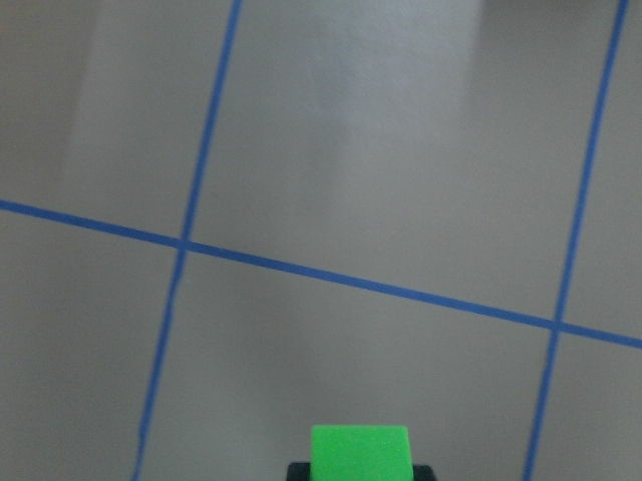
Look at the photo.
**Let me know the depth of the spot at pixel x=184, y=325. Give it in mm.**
478 millimeters

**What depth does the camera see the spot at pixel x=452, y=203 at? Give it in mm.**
489 millimeters

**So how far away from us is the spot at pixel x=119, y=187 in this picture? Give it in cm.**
47.7 centimeters

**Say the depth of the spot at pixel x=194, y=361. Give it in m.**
0.478 meters

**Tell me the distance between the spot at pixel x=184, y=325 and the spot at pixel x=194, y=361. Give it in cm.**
3.9 centimeters

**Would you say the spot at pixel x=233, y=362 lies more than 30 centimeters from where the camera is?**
yes

